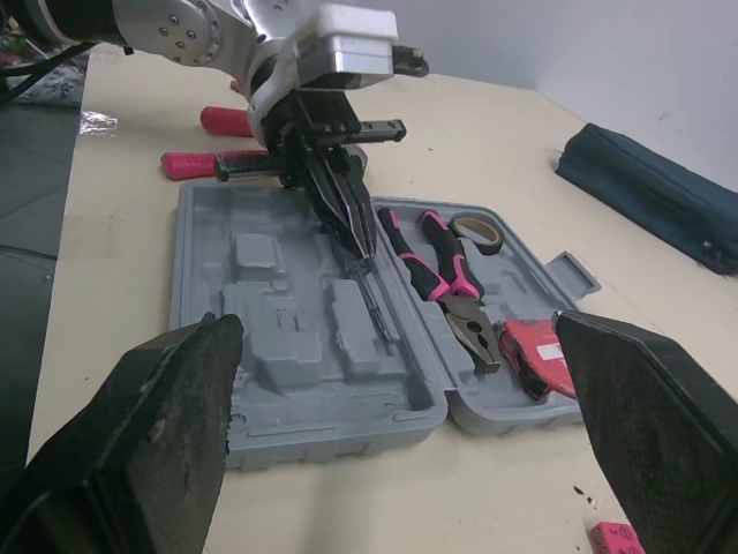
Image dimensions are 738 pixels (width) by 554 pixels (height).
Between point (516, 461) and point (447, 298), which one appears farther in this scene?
point (447, 298)

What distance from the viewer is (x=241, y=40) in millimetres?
294

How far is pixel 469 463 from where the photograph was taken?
21.8cm

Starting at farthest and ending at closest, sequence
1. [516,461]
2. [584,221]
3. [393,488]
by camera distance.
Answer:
[584,221]
[516,461]
[393,488]

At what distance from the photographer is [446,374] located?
0.766 ft

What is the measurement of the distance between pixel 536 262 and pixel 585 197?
26.7 centimetres

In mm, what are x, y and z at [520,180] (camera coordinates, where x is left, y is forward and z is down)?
(-173, 534, -117)

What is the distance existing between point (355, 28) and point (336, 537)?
228 mm

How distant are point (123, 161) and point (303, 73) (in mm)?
182

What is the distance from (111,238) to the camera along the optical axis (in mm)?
270

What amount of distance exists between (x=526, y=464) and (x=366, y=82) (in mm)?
218

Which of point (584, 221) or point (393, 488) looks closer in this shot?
point (393, 488)

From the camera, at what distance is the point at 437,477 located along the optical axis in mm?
208

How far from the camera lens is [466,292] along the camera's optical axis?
11.47 inches

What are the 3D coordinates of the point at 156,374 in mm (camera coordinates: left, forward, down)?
(32, 66, 14)

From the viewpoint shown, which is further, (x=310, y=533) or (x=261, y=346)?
(x=261, y=346)

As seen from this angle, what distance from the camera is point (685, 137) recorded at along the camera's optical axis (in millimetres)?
729

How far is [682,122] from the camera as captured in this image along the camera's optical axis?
73.3 cm

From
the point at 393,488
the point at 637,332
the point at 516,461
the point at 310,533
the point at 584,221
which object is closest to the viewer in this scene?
the point at 637,332

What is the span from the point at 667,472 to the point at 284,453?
14.6 cm

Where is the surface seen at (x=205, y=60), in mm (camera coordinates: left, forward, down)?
(115, 309, -151)

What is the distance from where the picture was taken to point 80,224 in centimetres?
27.3
